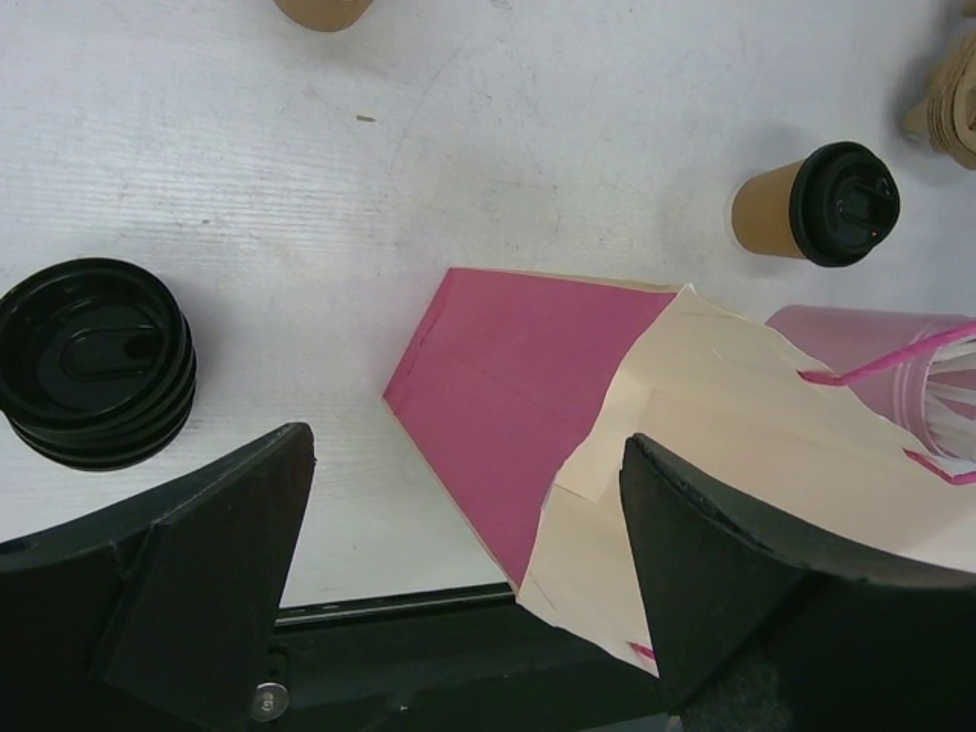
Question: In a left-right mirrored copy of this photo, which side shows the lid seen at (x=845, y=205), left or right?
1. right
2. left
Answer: 2.

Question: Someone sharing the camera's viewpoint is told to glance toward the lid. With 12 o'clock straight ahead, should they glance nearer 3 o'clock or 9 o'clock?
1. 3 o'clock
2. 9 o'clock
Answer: 1.

